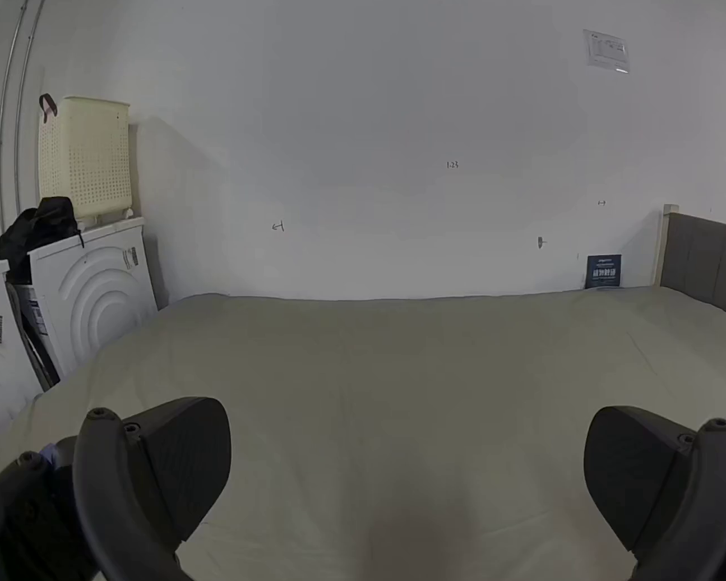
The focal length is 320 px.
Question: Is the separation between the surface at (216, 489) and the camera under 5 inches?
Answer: Yes.

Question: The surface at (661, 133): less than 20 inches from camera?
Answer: No.

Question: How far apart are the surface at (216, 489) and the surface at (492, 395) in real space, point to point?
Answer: 23.0 inches.

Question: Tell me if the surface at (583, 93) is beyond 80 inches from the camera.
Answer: No.

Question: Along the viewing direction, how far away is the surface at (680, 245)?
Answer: 31.0 inches.

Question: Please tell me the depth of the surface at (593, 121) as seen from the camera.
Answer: 33.7 inches.

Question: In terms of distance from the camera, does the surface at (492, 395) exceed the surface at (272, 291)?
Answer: No.

